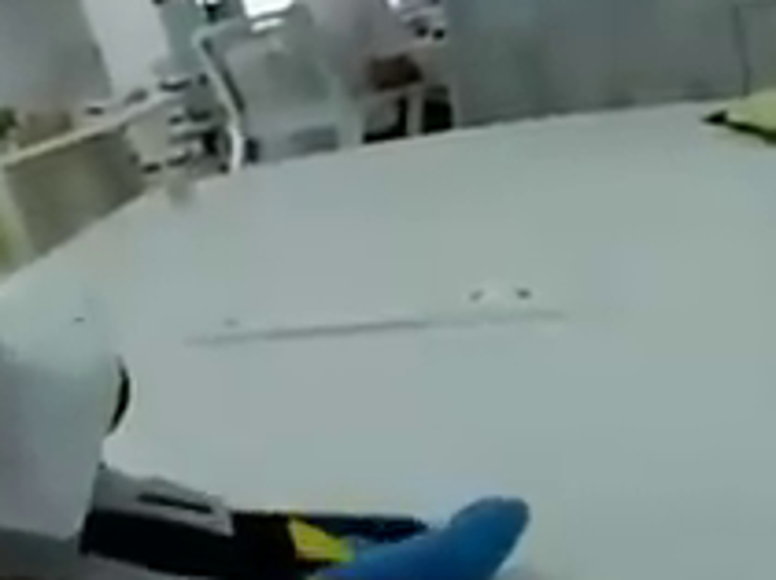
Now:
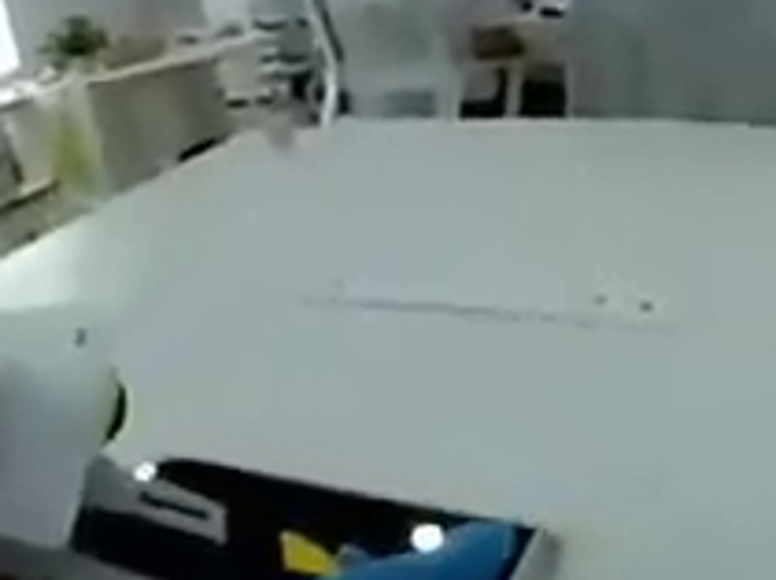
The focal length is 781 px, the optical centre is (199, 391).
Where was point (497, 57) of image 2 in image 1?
[396, 85]
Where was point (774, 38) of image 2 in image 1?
[648, 18]
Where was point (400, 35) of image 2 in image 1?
[300, 76]
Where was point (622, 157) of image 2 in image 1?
[504, 158]
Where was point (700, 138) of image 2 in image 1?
[583, 127]
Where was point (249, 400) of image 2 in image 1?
[135, 442]
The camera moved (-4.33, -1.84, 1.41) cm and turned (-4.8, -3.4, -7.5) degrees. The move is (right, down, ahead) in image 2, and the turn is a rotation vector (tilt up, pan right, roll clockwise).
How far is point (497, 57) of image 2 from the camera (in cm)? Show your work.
Match in image 1: (396, 85)
Lens distortion: too large to triangulate
Depth by eye ≈ 208.9 cm
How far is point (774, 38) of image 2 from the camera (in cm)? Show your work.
Match in image 1: (648, 18)
Lens distortion: too large to triangulate
Depth by eye ≈ 77.0 cm
